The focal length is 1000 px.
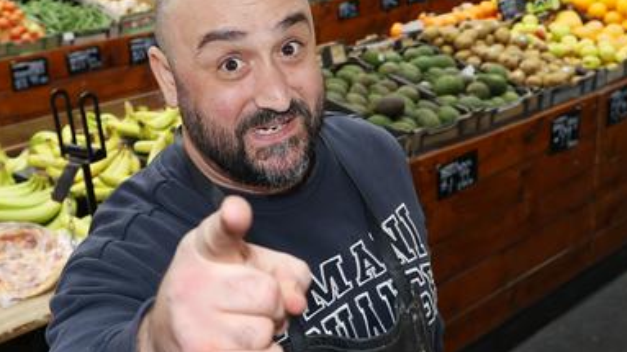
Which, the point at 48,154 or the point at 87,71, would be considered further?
the point at 87,71

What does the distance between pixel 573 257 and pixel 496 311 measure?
68cm

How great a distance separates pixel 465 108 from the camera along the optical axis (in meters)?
4.21

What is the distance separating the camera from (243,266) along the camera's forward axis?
0.99 metres

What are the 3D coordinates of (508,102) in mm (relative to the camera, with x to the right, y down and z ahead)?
(842, -318, 4365)

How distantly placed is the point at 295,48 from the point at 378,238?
0.43 meters

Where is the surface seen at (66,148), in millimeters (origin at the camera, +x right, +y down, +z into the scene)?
(-767, -86, 3094)

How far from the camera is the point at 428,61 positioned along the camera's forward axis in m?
4.73

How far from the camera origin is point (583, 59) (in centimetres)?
510

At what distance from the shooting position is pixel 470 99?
14.1 ft

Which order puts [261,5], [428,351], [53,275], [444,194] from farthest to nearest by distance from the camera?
1. [444,194]
2. [53,275]
3. [428,351]
4. [261,5]

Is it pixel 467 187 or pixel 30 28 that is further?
pixel 30 28

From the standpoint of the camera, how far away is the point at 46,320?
9.27 feet

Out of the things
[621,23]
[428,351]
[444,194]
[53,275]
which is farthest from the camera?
[621,23]

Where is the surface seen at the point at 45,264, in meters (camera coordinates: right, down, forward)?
(-0.84, 0.28, 3.11)

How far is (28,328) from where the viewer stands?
282 centimetres

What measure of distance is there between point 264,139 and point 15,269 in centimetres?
174

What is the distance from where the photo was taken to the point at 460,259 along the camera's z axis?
415 centimetres

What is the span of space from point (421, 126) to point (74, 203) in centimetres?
139

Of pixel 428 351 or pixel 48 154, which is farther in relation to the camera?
pixel 48 154

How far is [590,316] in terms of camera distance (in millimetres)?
4866

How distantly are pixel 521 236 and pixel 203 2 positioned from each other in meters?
3.14

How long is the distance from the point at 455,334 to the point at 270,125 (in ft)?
9.18
